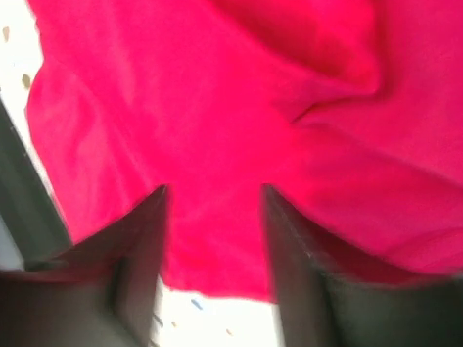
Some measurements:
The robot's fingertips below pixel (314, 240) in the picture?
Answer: No
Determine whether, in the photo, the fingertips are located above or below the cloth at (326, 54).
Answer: Below
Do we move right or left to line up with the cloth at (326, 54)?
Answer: right
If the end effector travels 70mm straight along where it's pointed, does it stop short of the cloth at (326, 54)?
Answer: No
